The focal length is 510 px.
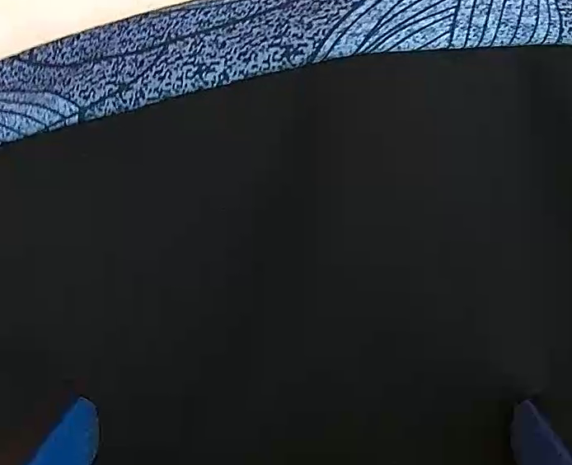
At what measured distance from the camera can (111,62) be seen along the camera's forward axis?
0.478ft

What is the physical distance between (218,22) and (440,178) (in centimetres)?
7.9

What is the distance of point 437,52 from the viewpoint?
13.4 cm

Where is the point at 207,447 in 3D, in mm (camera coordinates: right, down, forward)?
(-20, 54, 119)

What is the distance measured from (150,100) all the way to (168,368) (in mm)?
77

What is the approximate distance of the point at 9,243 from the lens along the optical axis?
0.14m

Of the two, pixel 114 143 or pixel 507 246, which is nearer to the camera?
pixel 507 246

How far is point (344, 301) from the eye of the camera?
124mm

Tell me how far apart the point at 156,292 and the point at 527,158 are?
4.19 inches

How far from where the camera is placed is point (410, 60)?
13.4cm

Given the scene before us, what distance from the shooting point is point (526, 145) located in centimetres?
12.7

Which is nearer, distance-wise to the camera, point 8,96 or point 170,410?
point 170,410

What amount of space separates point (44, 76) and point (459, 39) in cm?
13.0

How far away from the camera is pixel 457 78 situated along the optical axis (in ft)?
0.43

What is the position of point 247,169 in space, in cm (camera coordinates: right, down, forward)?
(-1.0, -1.7, 13.6)

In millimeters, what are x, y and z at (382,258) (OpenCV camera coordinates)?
(24, 6, 125)

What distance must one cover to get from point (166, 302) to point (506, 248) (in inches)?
3.53

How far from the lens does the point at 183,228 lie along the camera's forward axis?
135 millimetres

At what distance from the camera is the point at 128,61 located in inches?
5.71

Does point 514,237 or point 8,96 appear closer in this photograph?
point 514,237

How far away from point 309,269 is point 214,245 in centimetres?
2.6
